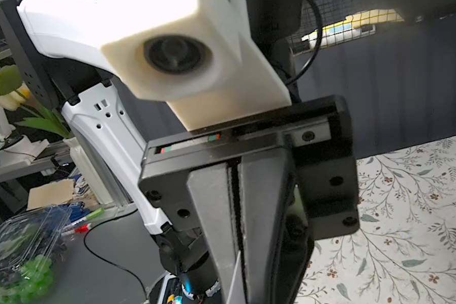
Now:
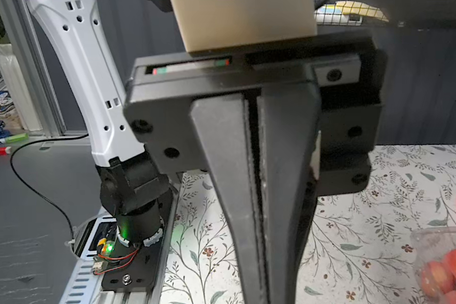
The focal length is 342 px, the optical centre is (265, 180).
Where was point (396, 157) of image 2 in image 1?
[454, 150]
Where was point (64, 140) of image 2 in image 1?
[132, 207]
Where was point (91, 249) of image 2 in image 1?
out of view
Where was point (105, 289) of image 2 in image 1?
out of view
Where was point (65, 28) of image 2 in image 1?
[98, 126]
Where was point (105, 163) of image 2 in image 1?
[158, 231]
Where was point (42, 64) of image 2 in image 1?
hidden
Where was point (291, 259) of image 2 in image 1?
moved
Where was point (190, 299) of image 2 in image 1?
out of view
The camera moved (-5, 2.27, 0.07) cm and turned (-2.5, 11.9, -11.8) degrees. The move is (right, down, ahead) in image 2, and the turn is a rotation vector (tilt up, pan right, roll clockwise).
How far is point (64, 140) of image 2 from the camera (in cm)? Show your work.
Match in image 1: (132, 207)
Lens distortion: small
With the camera's turn undone = (132, 207) rotated by (2.5, -11.9, 11.8) degrees = (41, 156)
Disparity in x = 41 - 64 = -23 px
Pixels from centre = 41 - 265 = -224 px
Depth = (focal length * move right - pixels from centre * move ahead) / disparity = (342 * (-5) - (-224) * 0.07) / (-23) = (-1710 - (-15.68)) / (-23) = -1694.32 / (-23) = 73.7 cm
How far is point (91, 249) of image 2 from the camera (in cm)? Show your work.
Match in image 1: out of view, so can't triangulate
Estimated depth ~ 51.8 cm
